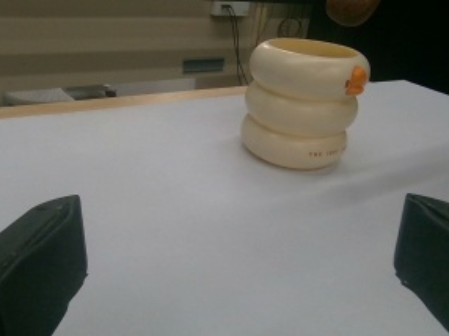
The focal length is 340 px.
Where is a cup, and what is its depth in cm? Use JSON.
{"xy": [305, 101], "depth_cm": 27.9}
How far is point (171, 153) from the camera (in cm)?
32.2
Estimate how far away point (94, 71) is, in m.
1.376
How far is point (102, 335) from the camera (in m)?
0.163
